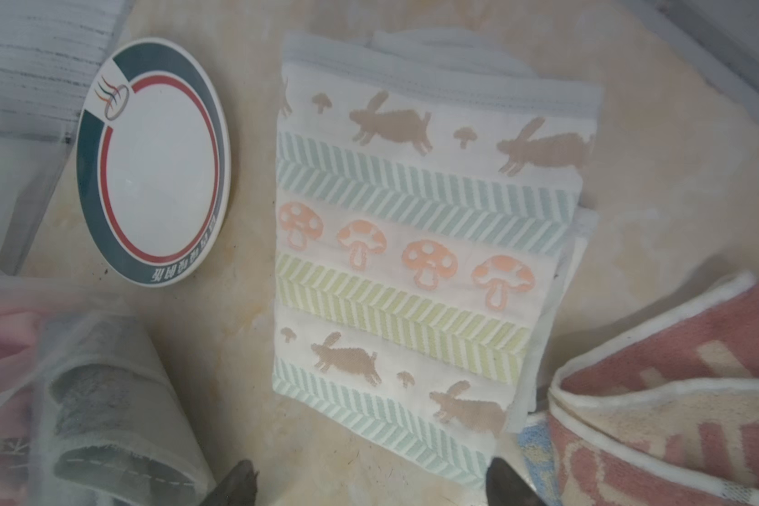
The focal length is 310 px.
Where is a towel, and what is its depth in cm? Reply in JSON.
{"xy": [433, 149], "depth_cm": 15.4}
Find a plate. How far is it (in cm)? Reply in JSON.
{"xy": [154, 158], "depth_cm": 25.4}
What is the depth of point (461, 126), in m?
0.150
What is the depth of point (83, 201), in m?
0.274
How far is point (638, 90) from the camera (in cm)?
14.8
